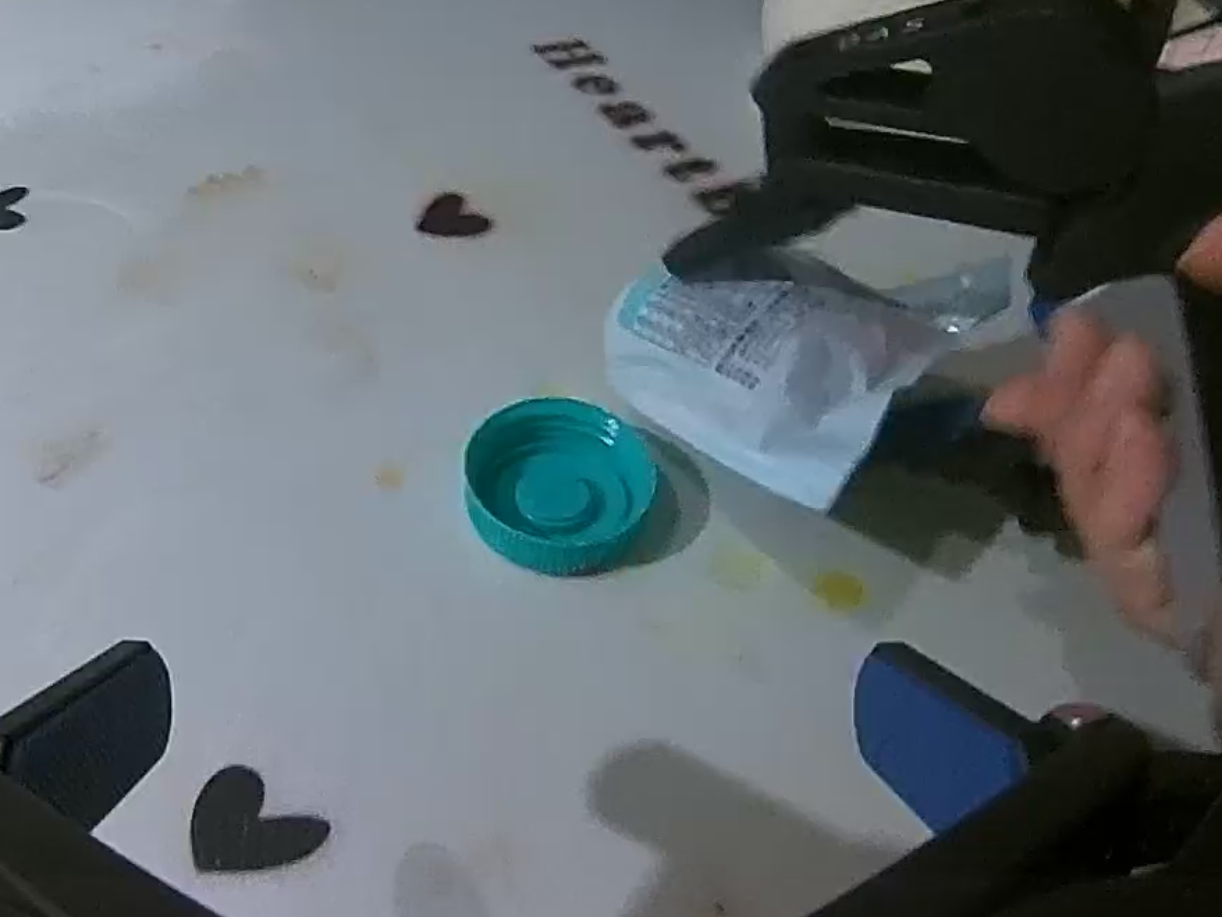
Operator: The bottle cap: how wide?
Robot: The physical width of the bottle cap comes out to 49 mm.
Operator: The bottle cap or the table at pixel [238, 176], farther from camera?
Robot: Checking the bottle cap against the table, the farther from the camera turns out to be the table.
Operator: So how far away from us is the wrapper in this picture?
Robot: The range from the camera to the wrapper is 244 mm.
